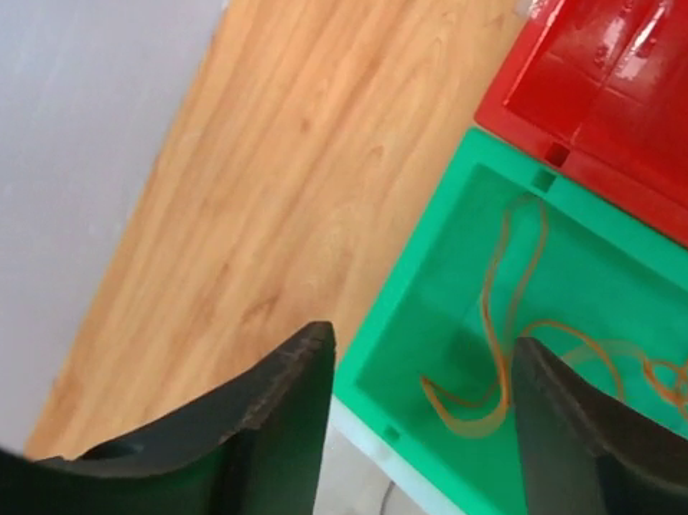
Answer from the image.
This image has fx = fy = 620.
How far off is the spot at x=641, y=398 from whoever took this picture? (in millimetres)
About 251 millimetres.
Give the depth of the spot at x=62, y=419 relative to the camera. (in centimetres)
About 50.5 centimetres.
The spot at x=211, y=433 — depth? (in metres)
About 0.084 metres.
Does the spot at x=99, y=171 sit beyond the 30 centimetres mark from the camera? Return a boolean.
True
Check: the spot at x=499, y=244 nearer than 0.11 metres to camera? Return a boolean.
False
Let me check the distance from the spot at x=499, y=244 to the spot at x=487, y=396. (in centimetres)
About 7.3 centimetres.
